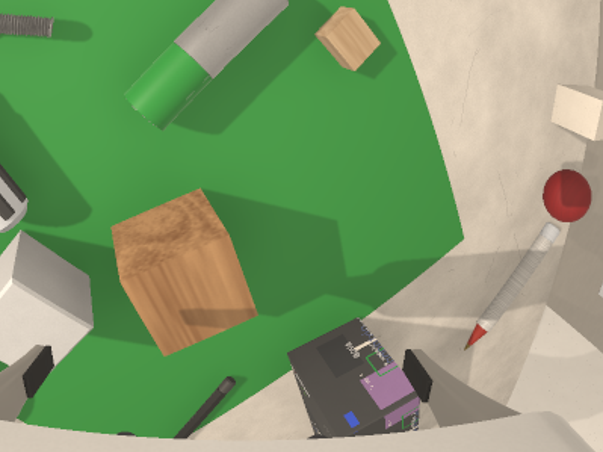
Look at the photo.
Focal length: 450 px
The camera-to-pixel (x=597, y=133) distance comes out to 10.2 inches.
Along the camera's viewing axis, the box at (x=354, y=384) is 9.8 inches out.
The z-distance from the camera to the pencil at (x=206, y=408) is 10.4 inches.
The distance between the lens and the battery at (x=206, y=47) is 6.0 inches.
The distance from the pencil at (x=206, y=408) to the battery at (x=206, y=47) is 8.4 inches.
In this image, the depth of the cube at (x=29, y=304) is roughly 5.7 inches.
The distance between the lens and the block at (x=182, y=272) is 6.5 inches.
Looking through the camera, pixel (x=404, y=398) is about 9.2 inches away.
